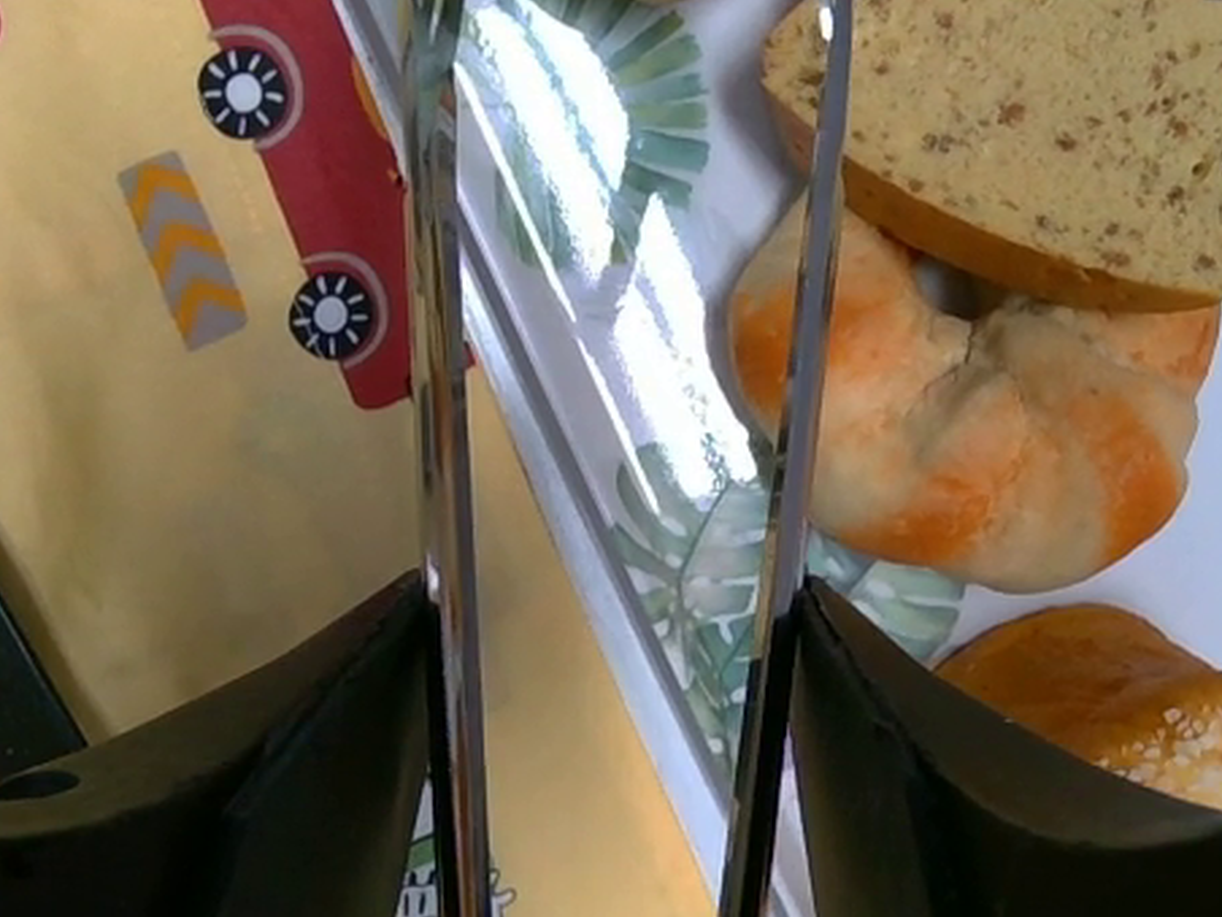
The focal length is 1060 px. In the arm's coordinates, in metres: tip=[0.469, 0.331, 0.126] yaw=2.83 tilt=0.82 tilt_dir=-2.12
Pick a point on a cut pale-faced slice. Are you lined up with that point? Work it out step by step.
Cut pale-faced slice: pixel (1066, 85)
Going straight down, the gripper lands at: (523, 504)
Offset right in the picture ≈ 0.102 m
Offset up in the picture ≈ 0.088 m
Picture right, in the arm's axes = (cos(yaw), sin(yaw)) = (cos(2.83), sin(2.83)) = (-0.952, 0.307)
Picture up, in the arm's axes = (-sin(yaw), cos(yaw)) = (-0.307, -0.952)
Move = offset right · picture right + offset up · picture up = 0.102 · (-0.952, 0.307) + 0.088 · (-0.307, -0.952) = (-0.124, -0.052) m
New position = tip + move = (0.469, 0.331) + (-0.124, -0.052) = (0.345, 0.279) m
Length of the move = √((-0.124)² + (-0.052)²) = 0.134 m
Lined up (within 0.02 m)? 0.134 ≥ 0.02, so no
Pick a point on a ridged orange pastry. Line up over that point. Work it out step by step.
Ridged orange pastry: pixel (982, 426)
Going straight down, the gripper lands at: (523, 504)
Offset right in the picture ≈ 0.088 m
Offset up in the picture ≈ 0.020 m
Picture right, in the arm's axes = (cos(yaw), sin(yaw)) = (cos(2.83), sin(2.83)) = (-0.952, 0.307)
Picture up, in the arm's axes = (-sin(yaw), cos(yaw)) = (-0.307, -0.952)
Move = offset right · picture right + offset up · picture up = 0.088 · (-0.952, 0.307) + 0.020 · (-0.307, -0.952) = (-0.090, 0.008) m
New position = tip + move = (0.469, 0.331) + (-0.090, 0.008) = (0.379, 0.339) m
Length of the move = √((-0.090)² + 0.008²) = 0.090 m
Lined up to begin with (within 0.02 m)? 0.090 ≥ 0.02, so no
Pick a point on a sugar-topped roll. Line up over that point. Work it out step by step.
Sugar-topped roll: pixel (1199, 720)
Going straight down, the gripper lands at: (523, 504)
Offset right in the picture ≈ 0.123 m
Offset up in the picture ≈ -0.037 m
Picture right, in the arm's axes = (cos(yaw), sin(yaw)) = (cos(2.83), sin(2.83)) = (-0.952, 0.307)
Picture up, in the arm's axes = (-sin(yaw), cos(yaw)) = (-0.307, -0.952)
Move = offset right · picture right + offset up · picture up = 0.123 · (-0.952, 0.307) + (-0.037) · (-0.307, -0.952) = (-0.106, 0.073) m
New position = tip + move = (0.469, 0.331) + (-0.106, 0.073) = (0.363, 0.404) m
Length of the move = √((-0.106)² + 0.073²) = 0.129 m
Lined up to begin with (within 0.02 m)? 0.129 ≥ 0.02, so no
